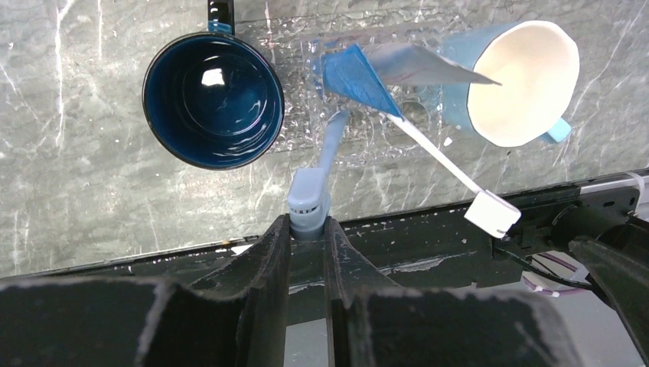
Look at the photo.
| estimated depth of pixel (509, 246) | 410 millimetres. |
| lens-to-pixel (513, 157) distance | 376 millimetres. |
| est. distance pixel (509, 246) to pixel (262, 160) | 321 millimetres. |
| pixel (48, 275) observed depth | 327 millimetres. |
